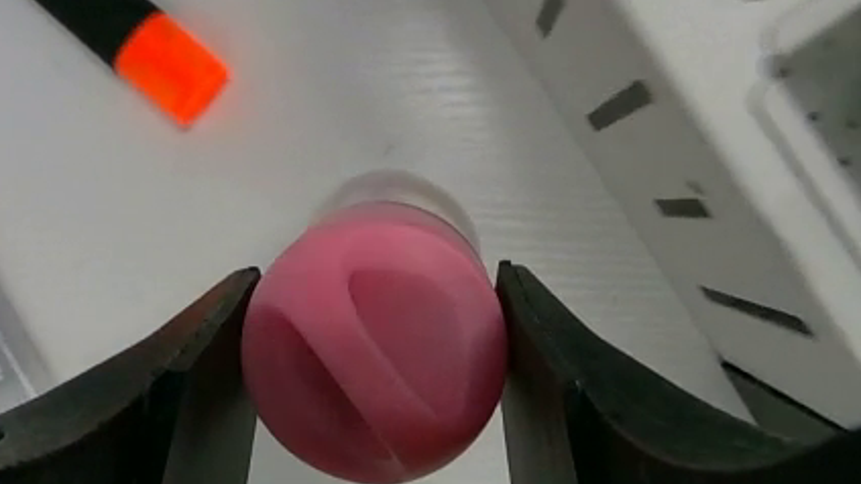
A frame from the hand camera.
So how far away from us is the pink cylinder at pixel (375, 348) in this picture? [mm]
The estimated depth of the pink cylinder at pixel (375, 348) from the camera is 121 millimeters.
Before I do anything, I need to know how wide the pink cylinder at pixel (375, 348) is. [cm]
The breadth of the pink cylinder at pixel (375, 348) is about 4.3 centimeters.
